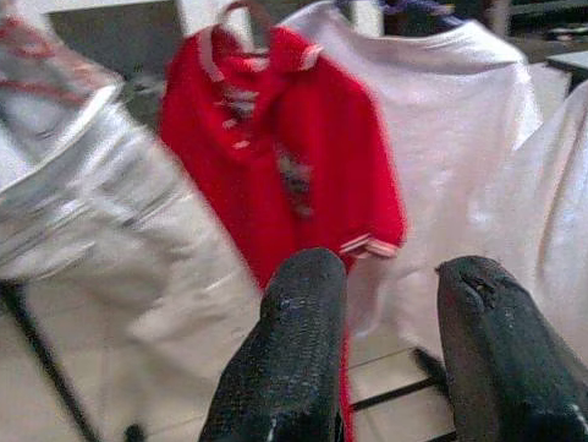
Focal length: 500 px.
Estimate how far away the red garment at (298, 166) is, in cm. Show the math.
Real size: about 31.0 cm
Endpoints: (206, 29), (357, 255)
Apparent size = sqrt((357 - 206)^2 + (255 - 29)^2) = 272 px
Depth = focal length * real size / apparent size = 500 * 31.0 / 272 = 57.0 cm
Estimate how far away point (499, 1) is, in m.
0.631
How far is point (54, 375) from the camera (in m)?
0.664
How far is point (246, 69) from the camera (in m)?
0.585
